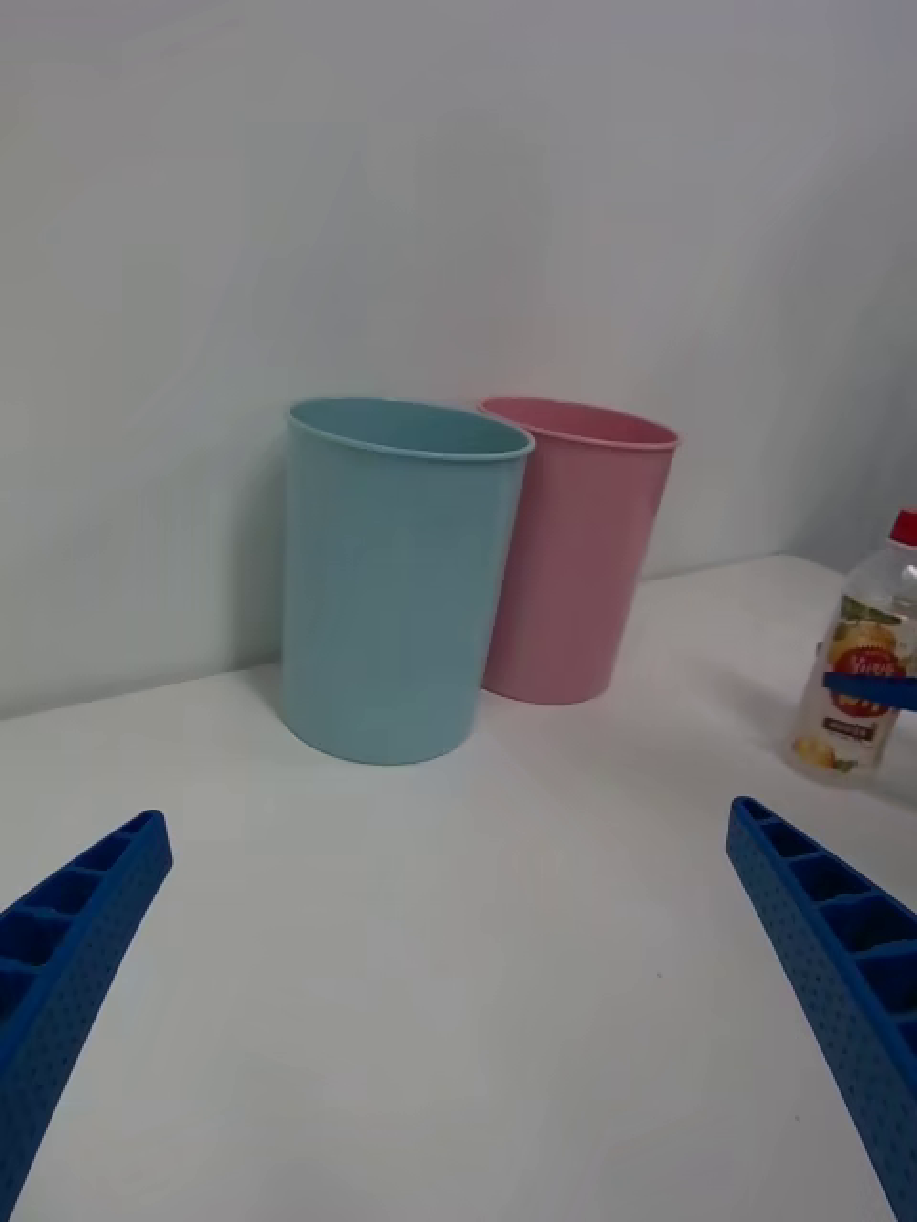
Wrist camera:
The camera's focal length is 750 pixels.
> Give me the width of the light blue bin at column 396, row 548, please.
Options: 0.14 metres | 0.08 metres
0.14 metres
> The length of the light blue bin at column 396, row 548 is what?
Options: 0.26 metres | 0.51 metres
0.26 metres
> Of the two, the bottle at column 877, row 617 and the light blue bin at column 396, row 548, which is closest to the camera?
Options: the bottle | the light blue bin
the light blue bin
